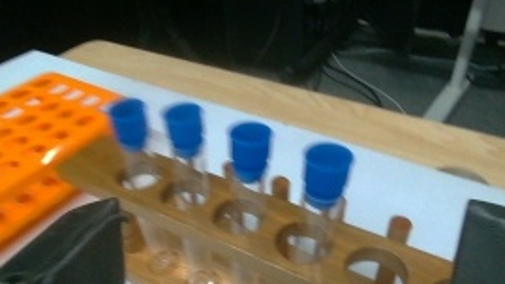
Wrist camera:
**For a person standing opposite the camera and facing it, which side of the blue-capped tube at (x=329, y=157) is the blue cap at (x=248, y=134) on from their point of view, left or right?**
right

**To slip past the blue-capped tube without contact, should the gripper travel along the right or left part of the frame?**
left

